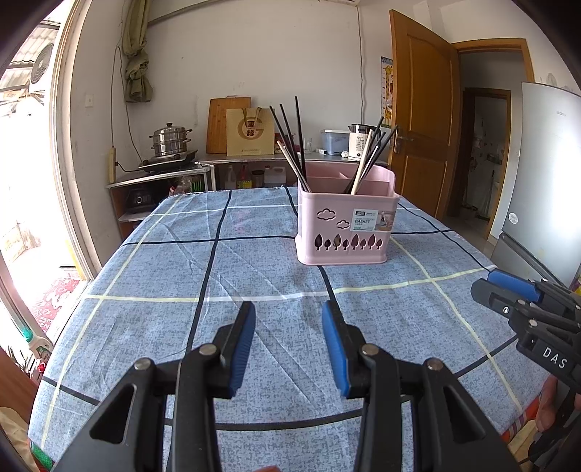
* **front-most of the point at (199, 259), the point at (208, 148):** The point at (199, 259).
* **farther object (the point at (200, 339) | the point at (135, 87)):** The point at (135, 87).
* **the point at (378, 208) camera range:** 29.4 cm.
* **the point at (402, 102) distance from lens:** 109.0 cm.
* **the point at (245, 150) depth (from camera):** 132.1 cm.
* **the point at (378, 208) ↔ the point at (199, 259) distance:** 28.2 cm.
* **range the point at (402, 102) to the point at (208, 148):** 141.0 cm.
